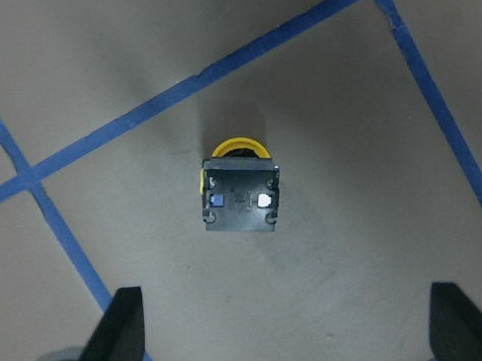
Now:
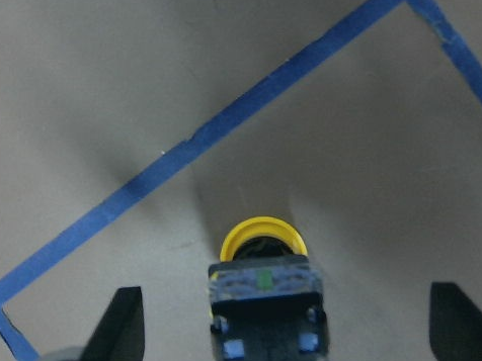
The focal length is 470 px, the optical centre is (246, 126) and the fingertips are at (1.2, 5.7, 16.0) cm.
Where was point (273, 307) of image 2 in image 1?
[245, 177]
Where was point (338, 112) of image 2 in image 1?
[309, 69]
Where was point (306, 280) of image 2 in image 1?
[269, 166]
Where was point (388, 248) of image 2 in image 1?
[331, 172]
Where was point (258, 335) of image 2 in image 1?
[234, 193]
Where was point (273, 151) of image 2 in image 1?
[258, 91]
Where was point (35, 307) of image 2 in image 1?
[66, 185]
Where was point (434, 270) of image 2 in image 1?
[362, 193]
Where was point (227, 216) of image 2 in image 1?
[217, 135]
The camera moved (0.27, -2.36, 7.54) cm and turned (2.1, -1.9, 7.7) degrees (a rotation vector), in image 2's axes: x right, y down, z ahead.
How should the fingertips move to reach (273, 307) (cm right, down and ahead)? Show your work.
Same point in image 1: (245, 177)
Lens distortion: small
With the camera's turn undone = (245, 177) rotated by (-2.1, 1.9, -7.7) degrees = (269, 193)
Disparity in y = 193 − 307 = -114 px
Pixels from centre = 193 − 126 = 67 px
Depth = (focal length × move down − pixels from centre × move ahead) ÷ disparity = (470 × (-2.36) − 67 × 7.54) ÷ (-114) = (-1109.2 − 505.18) ÷ (-114) = -1614.38 ÷ (-114) = 14.2 cm
Right of the camera = (x − centre x) × depth ÷ focal length = (273 − 246) × 14.2 ÷ 470 = 0.8 cm
Down from the camera = (y − centre y) × depth ÷ focal length = (307 − 126) × 14.2 ÷ 470 = 5.5 cm
From the fingertips = (right, down, depth) − fingertips = (0.8, 5.5, 14.2) − (1.2, 5.7, 16.0) = (-0.4, -0.2, -1.8) cm
Between the fingers? yes
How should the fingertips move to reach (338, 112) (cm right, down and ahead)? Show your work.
Same point in image 1: (309, 69)
Lens distortion: small
With the camera's turn undone = (309, 69) rotated by (-2.1, 1.9, -7.7) degrees = (318, 77)
Disparity in y = 77 − 112 = -35 px
Pixels from centre = 77 − 126 = -49 px
Depth = (focal length × move down − pixels from centre × move ahead) ÷ disparity = (470 × (-2.36) − (-49) × 7.54) ÷ (-35) = (-1109.2 − (-369.46)) ÷ (-35) = -739.74 ÷ (-35) = 21.1 cm
Right of the camera = (x − centre x) × depth ÷ focal length = (338 − 246) × 21.1 ÷ 470 = 4.1 cm
Down from the camera = (y − centre y) × depth ÷ focal length = (112 − 126) × 21.1 ÷ 470 = -0.6 cm
From the fingertips = (right, down, depth) − fingertips = (4.1, -0.6, 21.1) − (1.2, 5.7, 16.0) = (2.9, -6.3, 5.1) cm
Between the fingers? no
